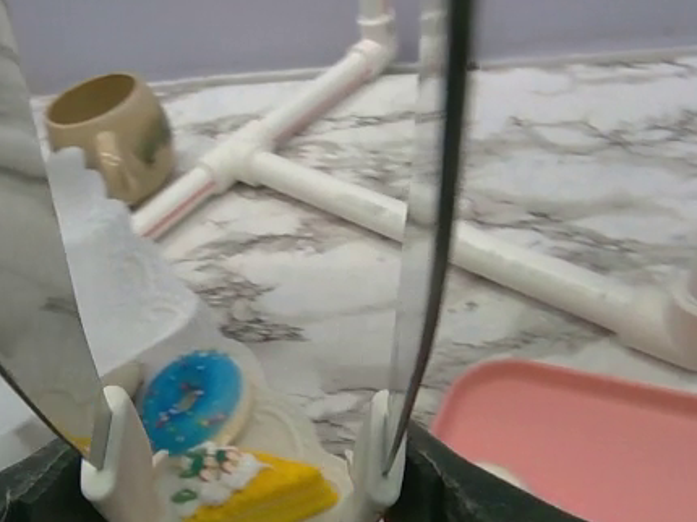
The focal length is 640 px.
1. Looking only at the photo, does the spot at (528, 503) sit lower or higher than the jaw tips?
The spot at (528, 503) is lower in the photo.
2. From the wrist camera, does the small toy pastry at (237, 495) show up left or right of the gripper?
With the gripper as reference, the small toy pastry at (237, 495) sits to the left.
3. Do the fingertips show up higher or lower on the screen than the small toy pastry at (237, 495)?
In the camera image, the fingertips appear higher than the small toy pastry at (237, 495).
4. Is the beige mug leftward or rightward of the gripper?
The lateral correction needed for the beige mug is to the left.
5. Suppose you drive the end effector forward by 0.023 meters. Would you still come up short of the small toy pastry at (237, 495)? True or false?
True.
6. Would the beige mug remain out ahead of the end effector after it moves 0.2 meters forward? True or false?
True.
